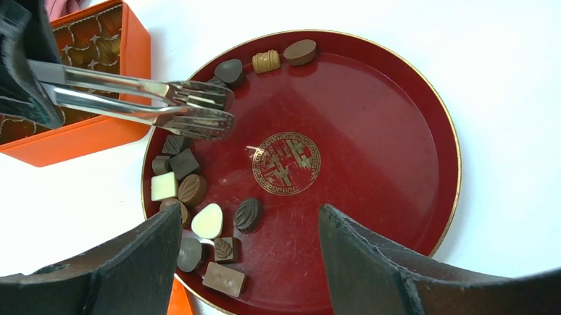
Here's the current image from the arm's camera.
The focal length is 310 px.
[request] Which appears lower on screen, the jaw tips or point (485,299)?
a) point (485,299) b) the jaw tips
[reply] a
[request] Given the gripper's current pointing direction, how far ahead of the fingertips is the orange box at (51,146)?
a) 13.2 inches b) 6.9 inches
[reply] b
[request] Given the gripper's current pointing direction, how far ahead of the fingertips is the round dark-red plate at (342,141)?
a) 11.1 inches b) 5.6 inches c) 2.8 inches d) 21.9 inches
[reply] b
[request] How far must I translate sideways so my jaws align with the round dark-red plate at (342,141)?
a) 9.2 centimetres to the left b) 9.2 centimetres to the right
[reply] b
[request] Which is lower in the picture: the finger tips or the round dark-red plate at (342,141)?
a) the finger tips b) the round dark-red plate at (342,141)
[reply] a
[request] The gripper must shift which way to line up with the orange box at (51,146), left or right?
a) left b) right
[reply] a
